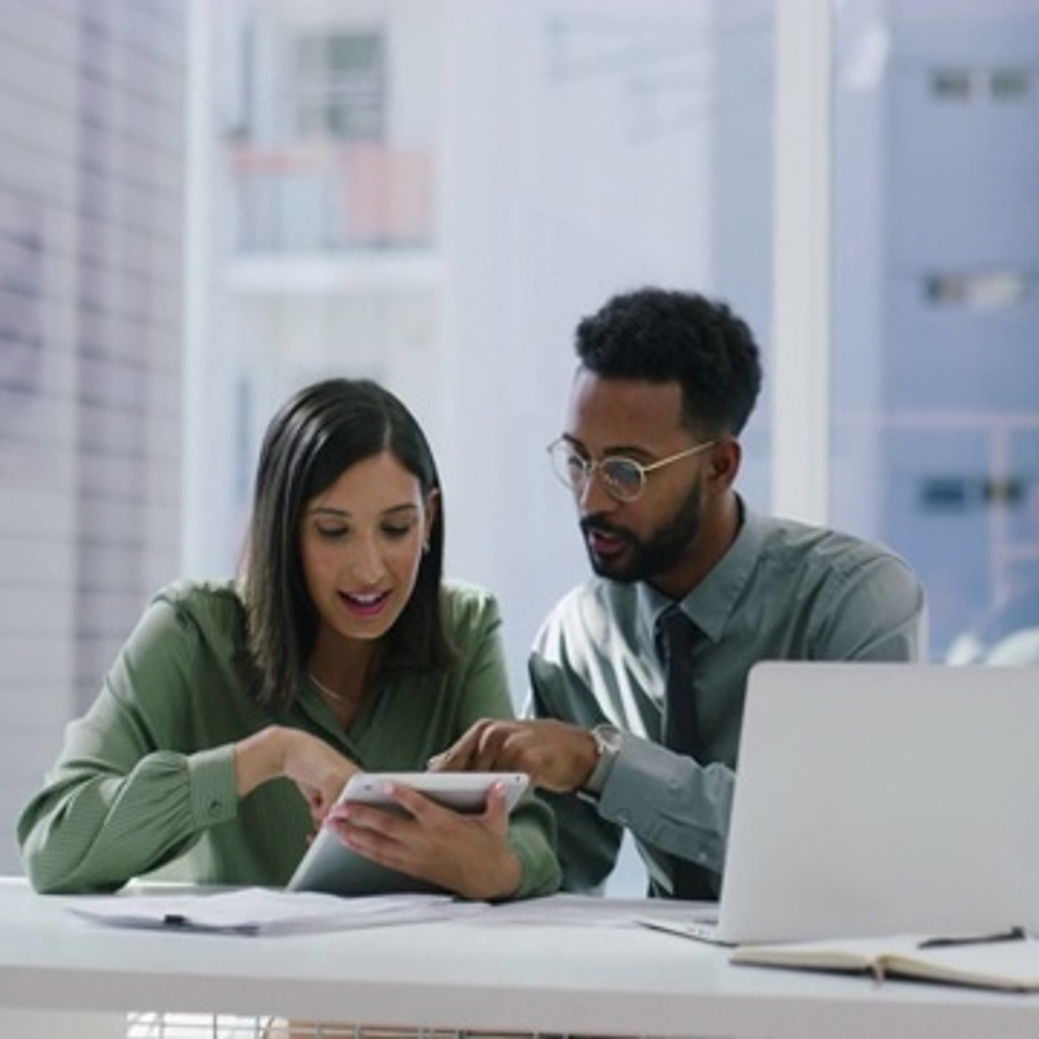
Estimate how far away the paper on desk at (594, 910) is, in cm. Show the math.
Edges: (474, 915), (718, 913)
True span ≈ 24.7 cm
Apparent span = √((718 - 474)² + (915 - 913)²) = 244 px
Focal length ≈ 2790 px
Depth = focal length · true span / apparent span = 2790 · 24.7 / 244 = 282.4 cm
